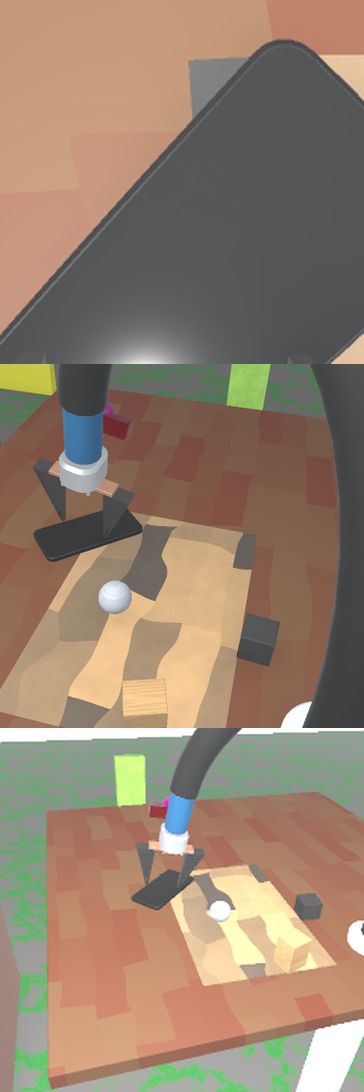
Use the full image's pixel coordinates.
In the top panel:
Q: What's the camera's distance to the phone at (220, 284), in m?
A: It's about 0.130 m away.
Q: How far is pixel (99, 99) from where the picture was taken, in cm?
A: Estimated at 13.6 cm.
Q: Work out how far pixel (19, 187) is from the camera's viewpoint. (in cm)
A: It's about 14.0 cm away.
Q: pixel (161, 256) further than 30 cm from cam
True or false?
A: false
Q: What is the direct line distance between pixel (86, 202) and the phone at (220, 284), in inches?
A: 1.6 in or so.
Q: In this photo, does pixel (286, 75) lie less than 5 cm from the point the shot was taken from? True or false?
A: false
